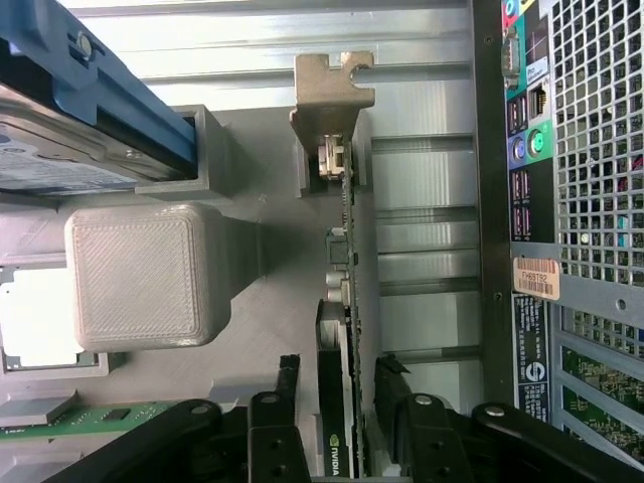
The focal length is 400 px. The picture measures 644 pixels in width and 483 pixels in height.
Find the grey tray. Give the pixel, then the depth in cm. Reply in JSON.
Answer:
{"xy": [258, 332], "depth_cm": 21.7}

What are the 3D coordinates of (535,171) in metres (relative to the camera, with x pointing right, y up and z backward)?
(0.098, 0.034, -0.180)

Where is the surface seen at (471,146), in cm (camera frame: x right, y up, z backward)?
(8.4, 5.6, -22.0)

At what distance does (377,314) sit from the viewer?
21.9 cm

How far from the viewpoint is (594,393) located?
0.175m

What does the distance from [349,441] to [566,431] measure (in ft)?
0.448

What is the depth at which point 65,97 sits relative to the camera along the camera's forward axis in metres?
0.086

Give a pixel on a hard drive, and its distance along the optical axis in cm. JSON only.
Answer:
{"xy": [50, 152], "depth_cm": 11.9}

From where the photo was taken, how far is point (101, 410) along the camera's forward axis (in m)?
0.208

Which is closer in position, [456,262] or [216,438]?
[216,438]

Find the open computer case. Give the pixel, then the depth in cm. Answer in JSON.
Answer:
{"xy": [493, 201], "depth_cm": 20.5}

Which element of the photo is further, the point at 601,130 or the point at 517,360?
the point at 517,360

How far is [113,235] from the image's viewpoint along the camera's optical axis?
75mm

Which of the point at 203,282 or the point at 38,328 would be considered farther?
the point at 38,328

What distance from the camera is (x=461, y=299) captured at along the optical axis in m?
0.223

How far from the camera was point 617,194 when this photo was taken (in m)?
0.133

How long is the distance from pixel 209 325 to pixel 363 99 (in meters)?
0.062

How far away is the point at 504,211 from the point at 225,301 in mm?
168

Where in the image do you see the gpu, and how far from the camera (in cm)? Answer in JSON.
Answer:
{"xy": [340, 322], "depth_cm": 14.5}

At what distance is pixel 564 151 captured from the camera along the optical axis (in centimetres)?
16.2

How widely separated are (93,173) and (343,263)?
105mm
